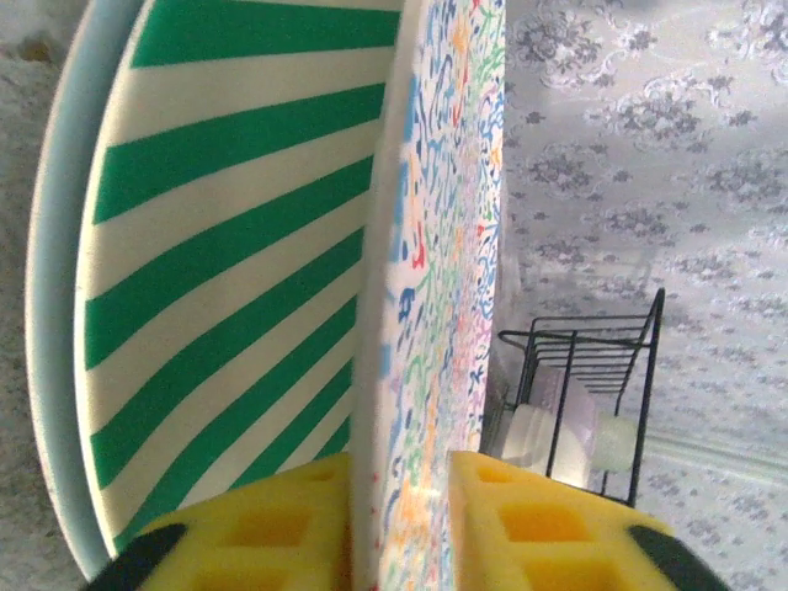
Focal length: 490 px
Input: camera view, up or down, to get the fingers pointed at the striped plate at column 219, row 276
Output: Up
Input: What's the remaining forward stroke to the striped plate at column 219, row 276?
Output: About 2.4 centimeters
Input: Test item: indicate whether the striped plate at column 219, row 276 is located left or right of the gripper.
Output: Left
